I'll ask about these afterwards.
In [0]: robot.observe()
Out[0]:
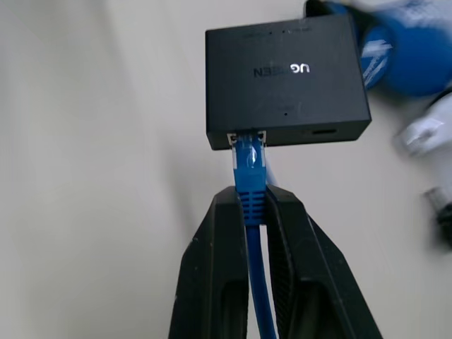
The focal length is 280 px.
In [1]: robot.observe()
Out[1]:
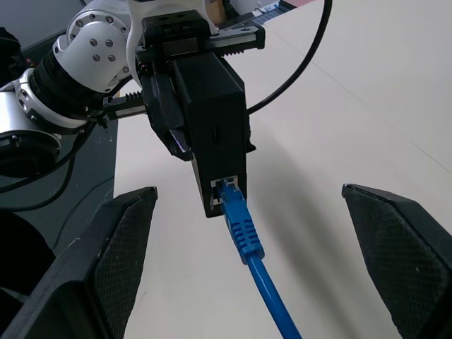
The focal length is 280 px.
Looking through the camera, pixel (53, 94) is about 22.3 cm away.
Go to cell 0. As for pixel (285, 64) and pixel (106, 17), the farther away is pixel (106, 17).
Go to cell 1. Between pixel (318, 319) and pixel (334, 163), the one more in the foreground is pixel (318, 319).
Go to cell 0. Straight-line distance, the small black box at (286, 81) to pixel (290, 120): 1.4 cm.
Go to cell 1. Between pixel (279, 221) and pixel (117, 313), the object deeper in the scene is pixel (279, 221).
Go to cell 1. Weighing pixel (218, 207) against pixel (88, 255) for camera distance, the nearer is pixel (88, 255).
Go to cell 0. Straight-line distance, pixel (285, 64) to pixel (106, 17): 19.1 cm.
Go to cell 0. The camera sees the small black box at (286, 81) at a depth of 9.5 cm.
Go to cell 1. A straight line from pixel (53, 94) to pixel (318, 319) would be 27.9 cm long.
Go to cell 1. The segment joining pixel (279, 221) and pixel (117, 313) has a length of 24.1 cm.
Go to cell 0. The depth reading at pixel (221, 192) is 9.0 cm.
